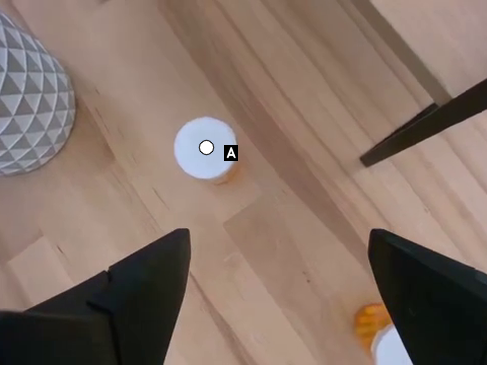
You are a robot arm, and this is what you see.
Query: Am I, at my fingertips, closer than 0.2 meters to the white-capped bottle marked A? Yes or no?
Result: Yes.
